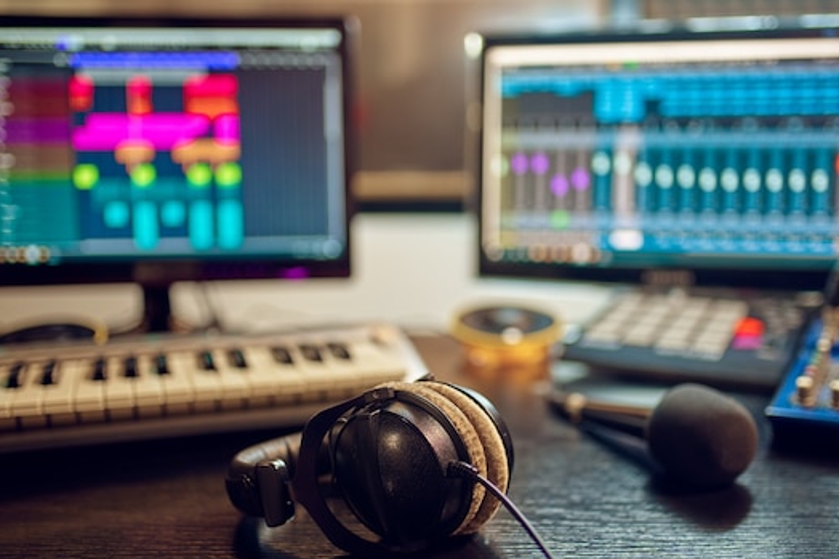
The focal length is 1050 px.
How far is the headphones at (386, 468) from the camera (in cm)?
72.9
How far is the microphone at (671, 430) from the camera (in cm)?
86.1
